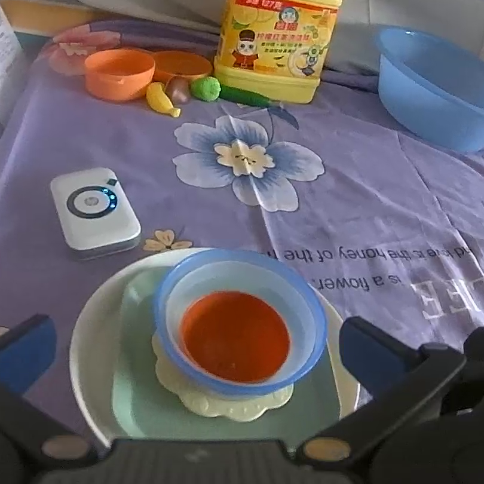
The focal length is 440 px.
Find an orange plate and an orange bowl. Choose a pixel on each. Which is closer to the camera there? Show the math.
Orange plate: pixel (184, 64), depth: about 60.5 cm
Orange bowl: pixel (119, 77), depth: about 51.1 cm
Comparison: 51.1 < 60.5
Closer: orange bowl
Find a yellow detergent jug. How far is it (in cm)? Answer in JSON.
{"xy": [278, 19], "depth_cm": 51.7}
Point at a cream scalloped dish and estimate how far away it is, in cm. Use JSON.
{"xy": [221, 404], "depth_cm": 24.5}
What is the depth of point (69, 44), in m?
0.631
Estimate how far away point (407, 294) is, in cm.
35.2
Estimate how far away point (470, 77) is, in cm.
64.9
